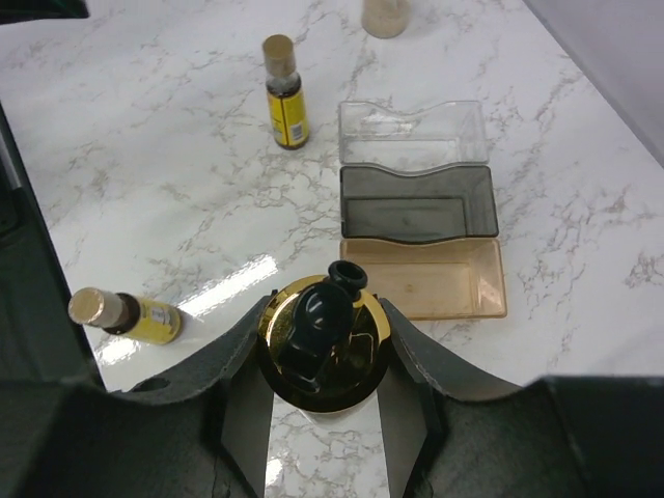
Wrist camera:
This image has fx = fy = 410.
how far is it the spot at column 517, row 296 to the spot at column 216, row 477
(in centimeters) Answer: 45.5
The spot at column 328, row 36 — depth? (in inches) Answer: 21.9
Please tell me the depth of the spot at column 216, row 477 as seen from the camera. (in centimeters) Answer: 6.6
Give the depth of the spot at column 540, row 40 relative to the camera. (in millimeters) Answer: 555
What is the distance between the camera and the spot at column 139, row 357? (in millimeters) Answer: 438
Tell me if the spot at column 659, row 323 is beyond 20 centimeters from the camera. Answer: yes
